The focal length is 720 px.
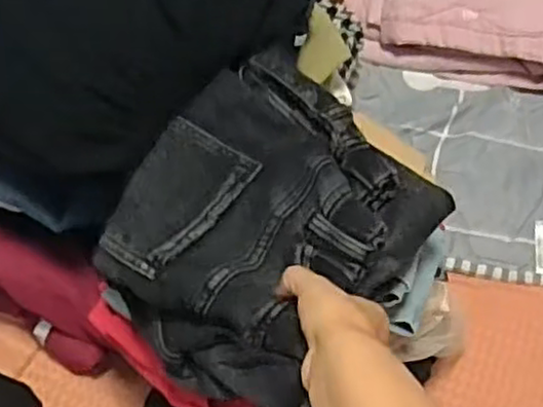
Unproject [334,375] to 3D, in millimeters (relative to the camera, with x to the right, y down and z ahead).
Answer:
(39, 105, 439)

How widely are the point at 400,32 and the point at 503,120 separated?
7.38 inches

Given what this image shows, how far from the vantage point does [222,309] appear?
0.549 m

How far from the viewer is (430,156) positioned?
951 mm

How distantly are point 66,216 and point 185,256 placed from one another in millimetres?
191

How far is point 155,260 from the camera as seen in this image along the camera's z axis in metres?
0.564

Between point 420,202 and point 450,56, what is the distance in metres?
0.441

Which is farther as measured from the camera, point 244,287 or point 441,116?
point 441,116

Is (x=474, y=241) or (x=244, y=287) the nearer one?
(x=244, y=287)

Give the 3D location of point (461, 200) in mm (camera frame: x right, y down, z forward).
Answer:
(242, -3, 893)

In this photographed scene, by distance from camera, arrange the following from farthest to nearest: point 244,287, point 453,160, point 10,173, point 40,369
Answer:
1. point 453,160
2. point 40,369
3. point 10,173
4. point 244,287

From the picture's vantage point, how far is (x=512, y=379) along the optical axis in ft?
2.576

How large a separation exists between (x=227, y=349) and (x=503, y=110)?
0.570 meters

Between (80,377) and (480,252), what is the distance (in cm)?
48.0

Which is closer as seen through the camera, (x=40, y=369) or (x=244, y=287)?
(x=244, y=287)

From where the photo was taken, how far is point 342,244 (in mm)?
560

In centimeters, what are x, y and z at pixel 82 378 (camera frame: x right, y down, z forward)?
(-20.3, 19.1, 82.5)

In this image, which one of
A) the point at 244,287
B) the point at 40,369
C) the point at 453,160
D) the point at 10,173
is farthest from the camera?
the point at 453,160

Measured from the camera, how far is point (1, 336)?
2.839ft

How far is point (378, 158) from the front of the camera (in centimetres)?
60.9

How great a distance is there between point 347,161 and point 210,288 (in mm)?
157

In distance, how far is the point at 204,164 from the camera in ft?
2.042

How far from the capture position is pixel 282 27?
0.667m
